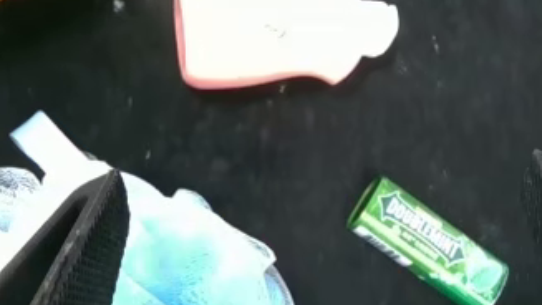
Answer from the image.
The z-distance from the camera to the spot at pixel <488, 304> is 10.0 in.
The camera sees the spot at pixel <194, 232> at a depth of 6.0 in.
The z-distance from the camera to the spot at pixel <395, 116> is 11.5 in.
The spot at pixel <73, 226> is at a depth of 3.9 in.
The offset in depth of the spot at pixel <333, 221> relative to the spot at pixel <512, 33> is -2.7 in.
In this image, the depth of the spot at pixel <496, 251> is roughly 11.1 in.
